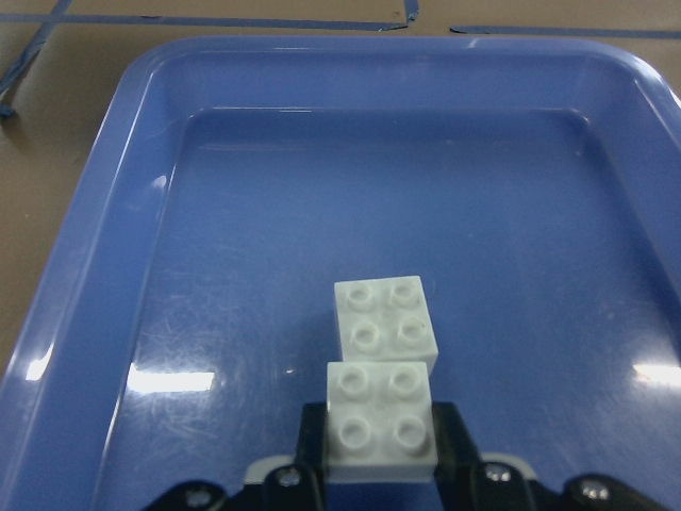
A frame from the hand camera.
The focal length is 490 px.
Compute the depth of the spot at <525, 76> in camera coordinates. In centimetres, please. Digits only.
26.4
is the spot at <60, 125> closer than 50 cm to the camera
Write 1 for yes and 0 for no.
1
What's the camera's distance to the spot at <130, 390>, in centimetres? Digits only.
17.4
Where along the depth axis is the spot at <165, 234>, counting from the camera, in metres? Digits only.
0.216
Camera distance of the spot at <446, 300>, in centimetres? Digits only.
19.8
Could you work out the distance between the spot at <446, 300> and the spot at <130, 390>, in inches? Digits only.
4.8
